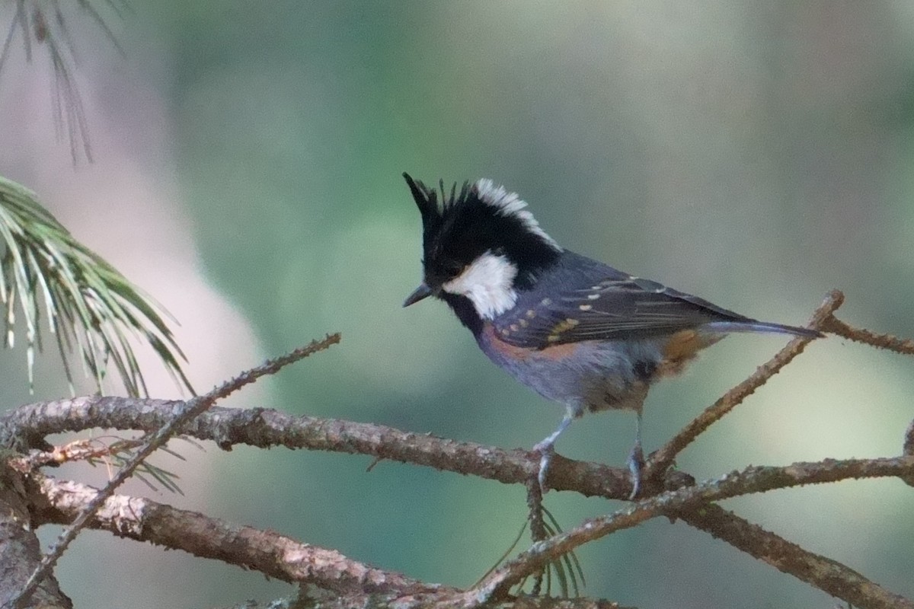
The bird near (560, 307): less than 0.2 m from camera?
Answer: no
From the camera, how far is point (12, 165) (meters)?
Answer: 0.364 m
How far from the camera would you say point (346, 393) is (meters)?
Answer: 0.356 m
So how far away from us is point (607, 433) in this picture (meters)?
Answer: 0.350 m
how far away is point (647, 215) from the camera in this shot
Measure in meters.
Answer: 0.348 m
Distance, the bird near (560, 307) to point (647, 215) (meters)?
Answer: 0.061 m
